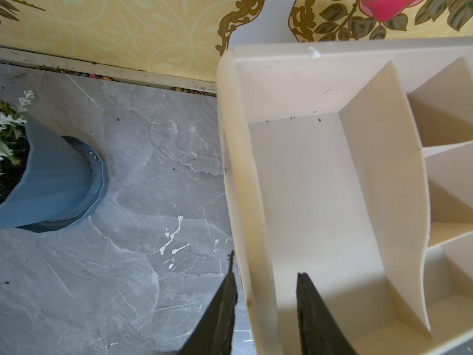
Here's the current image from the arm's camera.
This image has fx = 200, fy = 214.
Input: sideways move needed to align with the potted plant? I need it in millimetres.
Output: left 234 millimetres
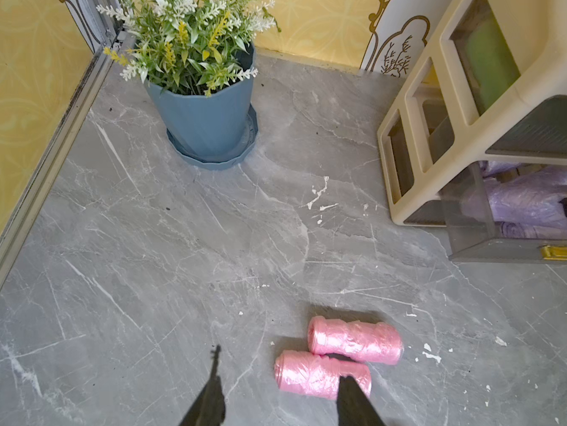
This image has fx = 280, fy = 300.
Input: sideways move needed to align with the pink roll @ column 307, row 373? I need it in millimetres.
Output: right 31 millimetres
